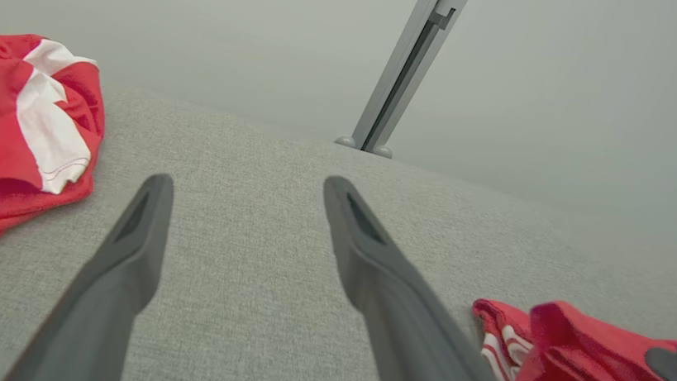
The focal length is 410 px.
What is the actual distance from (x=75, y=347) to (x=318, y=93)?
686 millimetres

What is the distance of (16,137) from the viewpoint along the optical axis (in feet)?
0.70

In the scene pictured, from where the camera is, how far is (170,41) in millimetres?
627

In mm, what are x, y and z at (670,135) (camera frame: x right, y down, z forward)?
(617, -105, 848)

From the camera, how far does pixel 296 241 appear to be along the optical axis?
0.28 meters

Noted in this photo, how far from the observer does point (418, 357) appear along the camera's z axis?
67 millimetres

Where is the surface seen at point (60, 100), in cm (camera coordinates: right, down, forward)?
(-19.0, -6.2, 24.8)

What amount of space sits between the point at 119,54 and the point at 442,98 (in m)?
0.58

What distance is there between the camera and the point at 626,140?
2.773 ft

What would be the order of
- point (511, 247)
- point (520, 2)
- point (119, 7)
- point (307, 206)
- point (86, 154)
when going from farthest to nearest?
point (520, 2) → point (119, 7) → point (511, 247) → point (307, 206) → point (86, 154)

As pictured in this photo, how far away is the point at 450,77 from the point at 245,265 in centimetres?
60.4

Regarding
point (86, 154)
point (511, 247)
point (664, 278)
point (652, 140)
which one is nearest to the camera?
point (86, 154)

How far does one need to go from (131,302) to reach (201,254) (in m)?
0.17

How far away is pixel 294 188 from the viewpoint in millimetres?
332

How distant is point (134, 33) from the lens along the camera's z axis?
2.003 feet

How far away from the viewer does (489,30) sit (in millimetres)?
696

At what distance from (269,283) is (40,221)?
139 mm

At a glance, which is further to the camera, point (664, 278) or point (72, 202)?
point (664, 278)

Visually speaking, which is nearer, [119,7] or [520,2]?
[119,7]

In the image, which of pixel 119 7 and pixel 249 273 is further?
pixel 119 7

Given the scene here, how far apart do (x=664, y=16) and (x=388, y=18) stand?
0.45 meters

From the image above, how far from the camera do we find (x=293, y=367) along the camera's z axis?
21.1 cm

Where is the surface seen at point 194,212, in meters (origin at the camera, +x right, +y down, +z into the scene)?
(-0.095, 0.015, 0.264)
